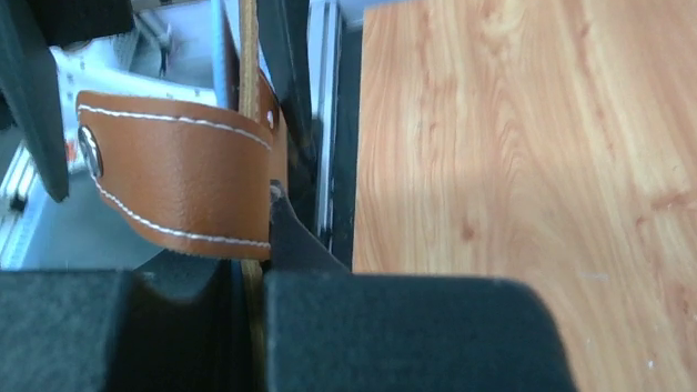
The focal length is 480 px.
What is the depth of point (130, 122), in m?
0.082
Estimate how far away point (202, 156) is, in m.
0.081
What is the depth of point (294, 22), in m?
0.177
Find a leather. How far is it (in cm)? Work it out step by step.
Pixel: (192, 158)
Edges: (180, 101), (192, 253)
Size in the image = sqrt((192 - 180)^2 + (253 - 101)^2) = 152 px
Real size ≈ 2.6 cm
Depth = focal length * real size / size in the image = 480 * 2.6 / 152 = 8.2 cm
